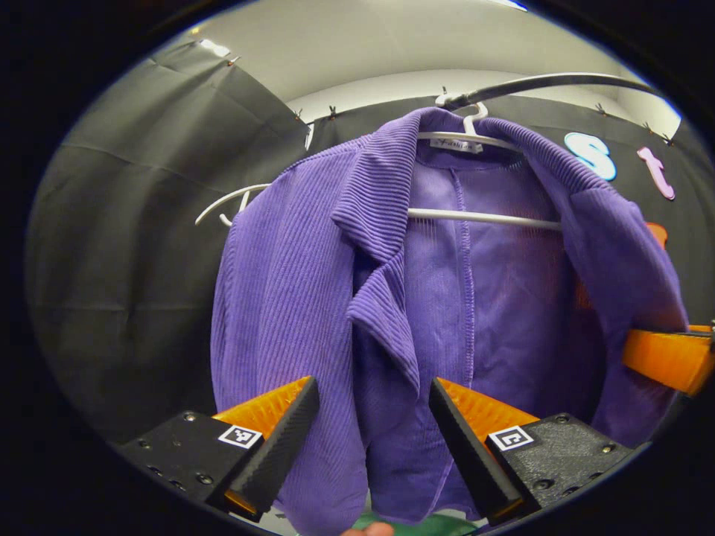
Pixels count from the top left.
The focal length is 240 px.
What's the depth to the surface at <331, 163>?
Estimated at 17.1 cm.
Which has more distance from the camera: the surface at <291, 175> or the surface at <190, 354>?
That's the surface at <190, 354>.
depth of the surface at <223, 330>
16.6 cm, roughly.
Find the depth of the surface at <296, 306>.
13.8 cm.
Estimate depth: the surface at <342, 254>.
About 14.8 cm.
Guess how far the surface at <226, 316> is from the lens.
Estimated at 16.5 cm.
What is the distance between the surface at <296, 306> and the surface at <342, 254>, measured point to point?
4.5 cm or so.
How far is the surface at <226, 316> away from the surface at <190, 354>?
Roughly 50.3 cm in a straight line.
